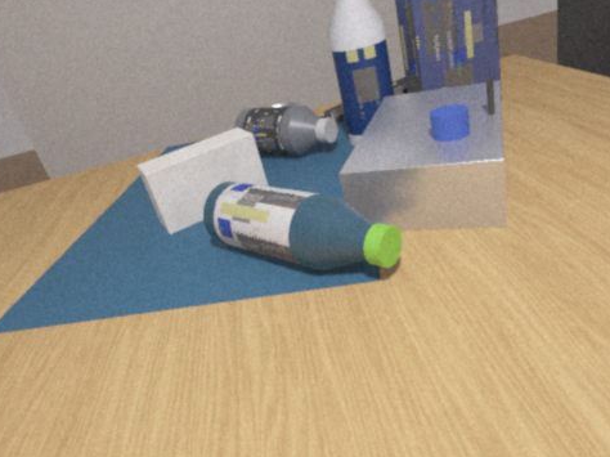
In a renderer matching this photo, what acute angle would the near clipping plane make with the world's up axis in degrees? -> around 28°
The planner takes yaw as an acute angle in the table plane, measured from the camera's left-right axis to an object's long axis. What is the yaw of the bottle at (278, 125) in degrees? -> around 34°
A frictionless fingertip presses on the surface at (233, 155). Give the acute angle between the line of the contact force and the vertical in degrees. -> around 90°
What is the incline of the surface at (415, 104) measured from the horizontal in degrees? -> around 0°
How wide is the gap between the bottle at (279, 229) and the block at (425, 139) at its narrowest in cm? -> around 1.6cm
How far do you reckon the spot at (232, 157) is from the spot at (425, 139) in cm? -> around 20.9cm
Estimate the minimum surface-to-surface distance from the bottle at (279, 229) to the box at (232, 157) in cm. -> around 6.3cm
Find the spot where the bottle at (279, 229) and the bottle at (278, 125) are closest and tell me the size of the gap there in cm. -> around 15.1cm
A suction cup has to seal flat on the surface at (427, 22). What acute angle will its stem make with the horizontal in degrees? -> around 0°
